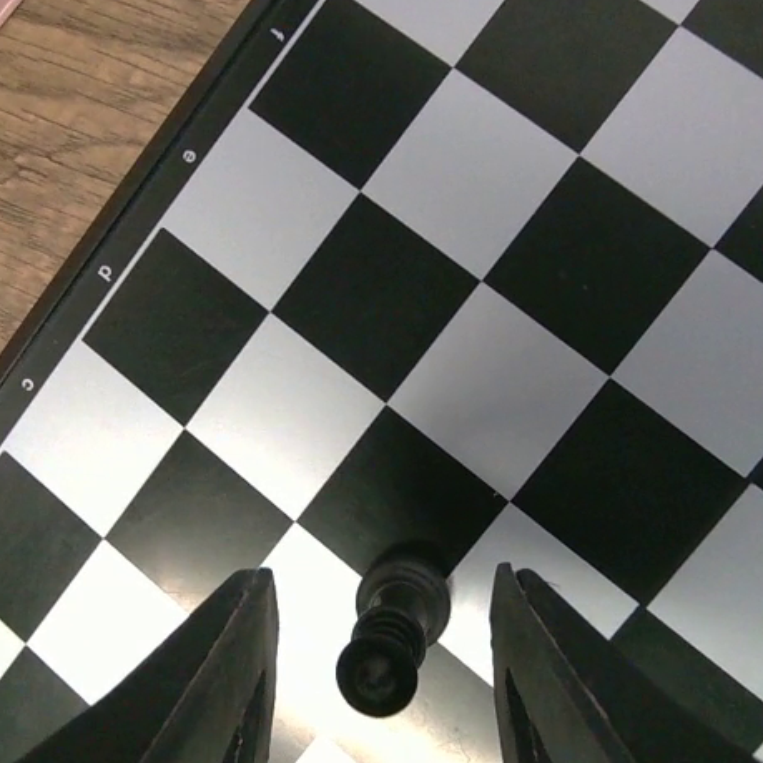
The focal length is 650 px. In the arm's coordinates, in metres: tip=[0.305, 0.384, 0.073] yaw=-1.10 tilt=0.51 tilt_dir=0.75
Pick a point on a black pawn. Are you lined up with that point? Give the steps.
Black pawn: pixel (403, 594)
Going straight down, the gripper lands at: (406, 562)
Gap right in the picture ≈ 0.000 m
Gap up in the picture ≈ -0.004 m
Picture right, in the arm's axes = (cos(yaw), sin(yaw)) = (cos(-1.10), sin(-1.10)) = (0.454, -0.891)
Picture up, in the arm's axes = (-sin(yaw), cos(yaw)) = (0.891, 0.454)
Move = gap right × picture right + gap up × picture up = 0.000 × (0.454, -0.891) + (-0.004) × (0.891, 0.454) = (-0.004, -0.002) m
New position = tip + move = (0.305, 0.384) + (-0.004, -0.002) = (0.301, 0.382) m
Distance to move = √((-0.004)² + (-0.002)²) = 0.004 m
Lined up (within 0.02 m)? 0.004 < 0.02, so yes
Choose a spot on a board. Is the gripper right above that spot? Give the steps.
Board: pixel (514, 270)
Going straight down, the gripper lands at: (406, 562)
Gap right in the picture ≈ 0.021 m
Gap up in the picture ≈ 0.057 m
Picture right, in the arm's axes = (cos(yaw), sin(yaw)) = (cos(-1.10), sin(-1.10)) = (0.454, -0.891)
Picture up, in the arm's axes = (-sin(yaw), cos(yaw)) = (0.891, 0.454)
Move = gap right × picture right + gap up × picture up = 0.021 × (0.454, -0.891) + 0.057 × (0.891, 0.454) = (0.060, 0.007) m
New position = tip + move = (0.305, 0.384) + (0.060, 0.007) = (0.365, 0.391) m
Distance to move = √(0.060² + 0.007²) = 0.060 m
Lined up (within 0.02 m)? 0.060 ≥ 0.02, so no
